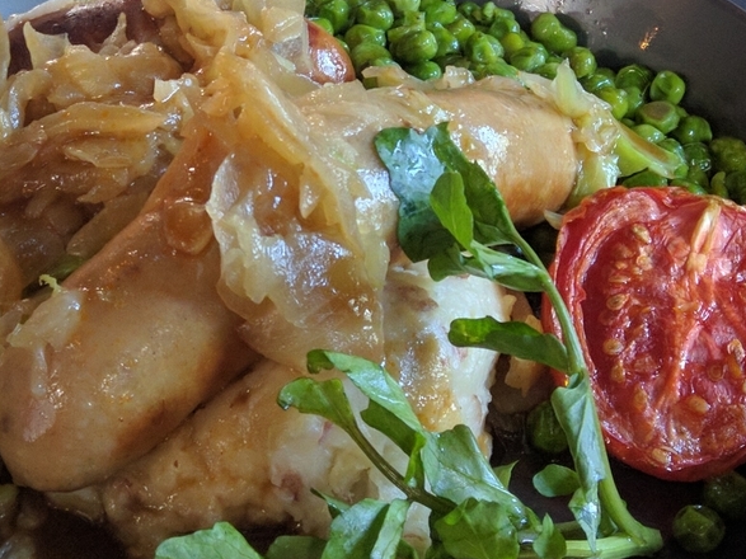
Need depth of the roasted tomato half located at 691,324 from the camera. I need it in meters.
0.272 meters

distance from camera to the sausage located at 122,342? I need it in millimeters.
240 millimeters

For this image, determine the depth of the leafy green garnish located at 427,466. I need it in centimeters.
22.2 centimeters

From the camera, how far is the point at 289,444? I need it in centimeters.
23.9 centimeters

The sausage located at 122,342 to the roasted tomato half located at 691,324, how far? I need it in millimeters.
103 millimeters

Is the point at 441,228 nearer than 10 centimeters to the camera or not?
nope

